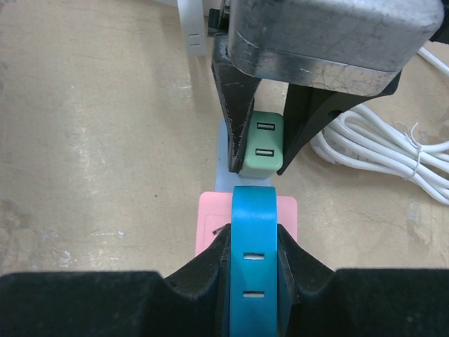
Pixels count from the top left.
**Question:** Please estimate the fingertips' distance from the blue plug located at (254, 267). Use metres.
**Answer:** 0.043 m.

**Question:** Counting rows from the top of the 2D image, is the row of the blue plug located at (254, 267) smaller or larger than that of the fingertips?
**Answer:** Larger.

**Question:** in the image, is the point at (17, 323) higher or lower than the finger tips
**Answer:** Lower.

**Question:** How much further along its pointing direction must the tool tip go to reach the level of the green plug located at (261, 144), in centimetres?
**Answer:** 7.0 cm.

